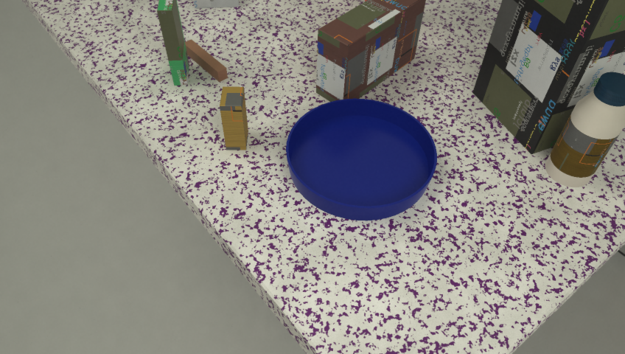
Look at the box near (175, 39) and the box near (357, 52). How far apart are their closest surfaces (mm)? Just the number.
148
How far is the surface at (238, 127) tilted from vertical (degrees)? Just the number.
0
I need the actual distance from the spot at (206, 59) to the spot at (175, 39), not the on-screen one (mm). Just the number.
61
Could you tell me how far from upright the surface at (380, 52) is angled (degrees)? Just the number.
0
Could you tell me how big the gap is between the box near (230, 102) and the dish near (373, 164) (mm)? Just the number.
43
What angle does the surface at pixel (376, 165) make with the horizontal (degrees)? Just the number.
0
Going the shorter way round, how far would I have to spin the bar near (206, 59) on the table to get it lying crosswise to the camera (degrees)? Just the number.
49
